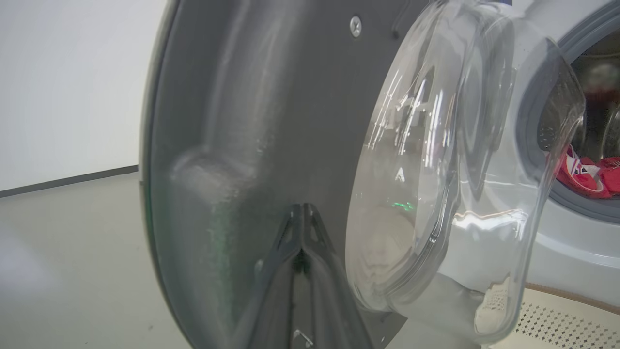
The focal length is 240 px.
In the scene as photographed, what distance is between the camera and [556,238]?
43.1cm

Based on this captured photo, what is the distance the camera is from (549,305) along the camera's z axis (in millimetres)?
466

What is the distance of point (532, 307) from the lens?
0.485 metres

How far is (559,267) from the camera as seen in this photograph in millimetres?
437

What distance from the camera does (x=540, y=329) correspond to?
0.492 meters
